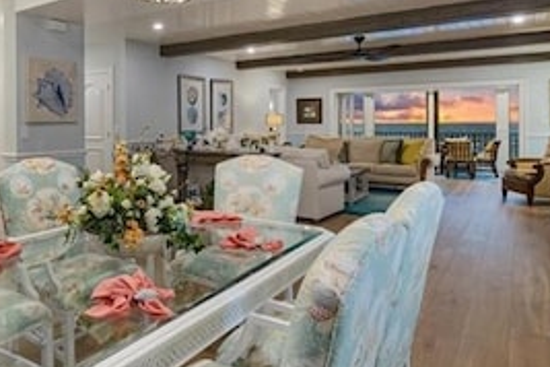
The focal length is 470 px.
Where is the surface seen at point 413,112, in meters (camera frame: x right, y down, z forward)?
(3.18, -1.95, 13.53)

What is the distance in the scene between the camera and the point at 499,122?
40.0ft

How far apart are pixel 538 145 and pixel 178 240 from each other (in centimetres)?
1130

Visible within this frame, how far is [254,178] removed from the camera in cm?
290

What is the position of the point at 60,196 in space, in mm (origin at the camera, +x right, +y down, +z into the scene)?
(-1217, 82, 2479)

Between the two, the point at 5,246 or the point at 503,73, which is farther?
the point at 503,73

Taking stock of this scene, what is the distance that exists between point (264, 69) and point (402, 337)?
10220mm

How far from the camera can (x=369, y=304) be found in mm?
1017

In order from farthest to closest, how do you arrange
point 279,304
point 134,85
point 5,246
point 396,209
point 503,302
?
point 134,85, point 503,302, point 279,304, point 5,246, point 396,209

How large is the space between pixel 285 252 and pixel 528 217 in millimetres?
6010

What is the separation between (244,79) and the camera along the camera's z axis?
11.1 m

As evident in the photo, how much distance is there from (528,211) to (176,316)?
24.0 feet

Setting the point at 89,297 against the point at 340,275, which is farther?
the point at 89,297

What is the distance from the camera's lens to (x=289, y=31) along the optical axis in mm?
6909

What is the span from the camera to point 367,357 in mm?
1171

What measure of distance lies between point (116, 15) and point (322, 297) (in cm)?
429

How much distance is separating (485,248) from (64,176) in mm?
4358

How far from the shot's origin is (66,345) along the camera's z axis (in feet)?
4.17

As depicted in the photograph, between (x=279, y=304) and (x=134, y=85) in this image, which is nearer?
(x=279, y=304)

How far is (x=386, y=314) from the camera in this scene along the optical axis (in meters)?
1.24

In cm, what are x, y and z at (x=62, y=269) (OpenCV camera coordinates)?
(-84, 34, 176)

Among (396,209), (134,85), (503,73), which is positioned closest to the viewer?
(396,209)

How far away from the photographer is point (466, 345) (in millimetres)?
3212
